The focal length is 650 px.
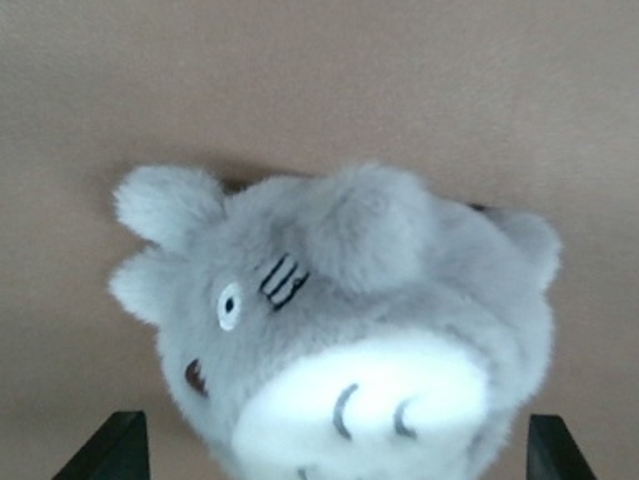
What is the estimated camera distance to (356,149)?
0.612 feet

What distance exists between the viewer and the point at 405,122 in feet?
0.612

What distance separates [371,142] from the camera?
0.612 feet

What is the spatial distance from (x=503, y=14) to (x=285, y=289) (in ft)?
0.365

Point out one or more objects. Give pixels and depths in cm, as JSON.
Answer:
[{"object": "grey plush toy", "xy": [340, 342], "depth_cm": 12.0}]

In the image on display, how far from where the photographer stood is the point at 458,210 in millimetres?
153

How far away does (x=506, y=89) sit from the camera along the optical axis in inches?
7.42

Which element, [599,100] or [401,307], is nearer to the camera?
[401,307]

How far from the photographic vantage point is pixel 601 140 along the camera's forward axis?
0.196 meters

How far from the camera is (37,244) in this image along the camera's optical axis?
7.09 inches

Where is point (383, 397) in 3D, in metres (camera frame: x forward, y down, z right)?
(0.122, 0.029, 0.012)

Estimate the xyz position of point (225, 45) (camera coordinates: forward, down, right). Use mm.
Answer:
(176, -53, -25)

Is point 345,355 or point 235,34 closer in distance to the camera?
point 345,355

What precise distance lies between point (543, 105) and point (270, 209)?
0.312 feet

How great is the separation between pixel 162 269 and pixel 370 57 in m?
0.081

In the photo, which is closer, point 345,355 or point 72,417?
point 345,355

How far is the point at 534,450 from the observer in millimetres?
140

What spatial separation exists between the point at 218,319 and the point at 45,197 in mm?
70
